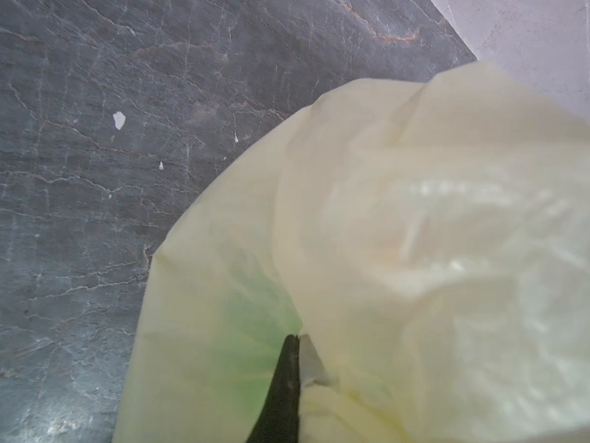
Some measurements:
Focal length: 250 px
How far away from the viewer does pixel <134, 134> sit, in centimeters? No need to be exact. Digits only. 16
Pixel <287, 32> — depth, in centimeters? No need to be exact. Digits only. 21
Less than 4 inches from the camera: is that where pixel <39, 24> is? No
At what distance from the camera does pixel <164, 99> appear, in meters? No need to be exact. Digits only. 0.16
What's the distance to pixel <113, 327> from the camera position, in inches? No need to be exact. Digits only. 6
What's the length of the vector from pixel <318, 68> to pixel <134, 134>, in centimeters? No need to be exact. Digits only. 16
